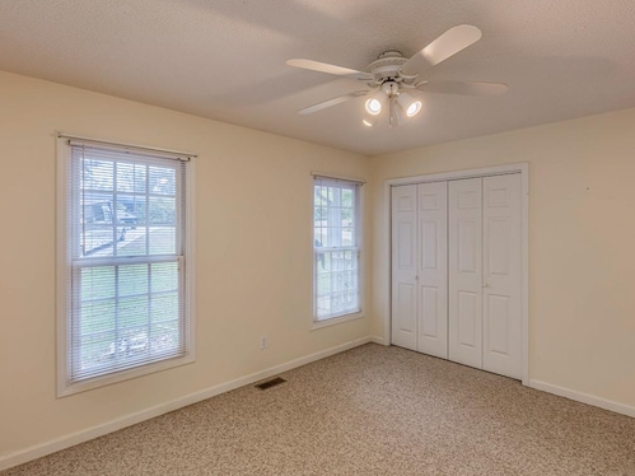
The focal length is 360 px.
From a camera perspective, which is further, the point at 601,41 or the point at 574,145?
the point at 574,145

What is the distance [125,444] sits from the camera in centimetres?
248

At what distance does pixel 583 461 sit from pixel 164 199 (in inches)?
135

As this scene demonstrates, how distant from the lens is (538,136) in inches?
129

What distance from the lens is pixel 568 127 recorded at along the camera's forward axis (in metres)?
3.11

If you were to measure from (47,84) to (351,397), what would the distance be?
3253 millimetres

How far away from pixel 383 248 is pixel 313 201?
1.17 m

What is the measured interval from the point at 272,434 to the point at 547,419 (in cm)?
209

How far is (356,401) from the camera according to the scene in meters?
3.09

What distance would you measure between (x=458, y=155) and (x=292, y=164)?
1.78 meters

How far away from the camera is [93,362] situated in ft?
8.52

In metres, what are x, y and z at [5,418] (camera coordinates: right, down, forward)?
(-1.91, 1.10, 2.27)

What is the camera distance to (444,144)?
3948mm

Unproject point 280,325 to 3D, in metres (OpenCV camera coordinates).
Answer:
(-0.38, 0.89, 3.73)

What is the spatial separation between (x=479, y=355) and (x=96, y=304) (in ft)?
11.7

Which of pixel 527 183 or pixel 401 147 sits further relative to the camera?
pixel 401 147

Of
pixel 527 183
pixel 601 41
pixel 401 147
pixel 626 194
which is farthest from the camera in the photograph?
pixel 401 147

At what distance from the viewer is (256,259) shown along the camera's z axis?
139 inches

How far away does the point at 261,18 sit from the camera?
64.8 inches

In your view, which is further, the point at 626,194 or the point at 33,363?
the point at 626,194

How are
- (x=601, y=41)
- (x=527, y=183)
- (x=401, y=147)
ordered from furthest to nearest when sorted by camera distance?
(x=401, y=147) → (x=527, y=183) → (x=601, y=41)

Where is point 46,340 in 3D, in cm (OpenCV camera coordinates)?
(-177, 67, 241)

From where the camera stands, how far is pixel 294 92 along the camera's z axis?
2513 mm
